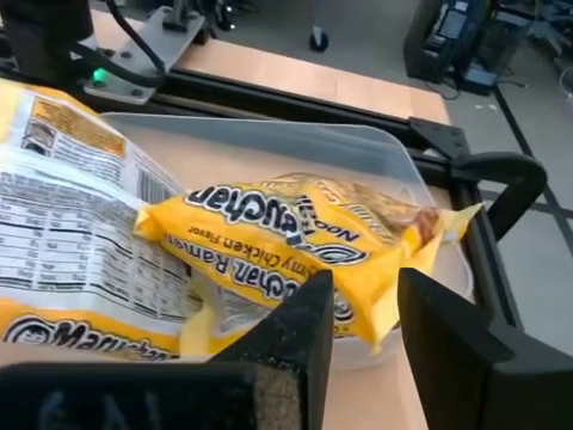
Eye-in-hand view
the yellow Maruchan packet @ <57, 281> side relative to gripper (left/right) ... left
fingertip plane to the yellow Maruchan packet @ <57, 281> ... 0.021m
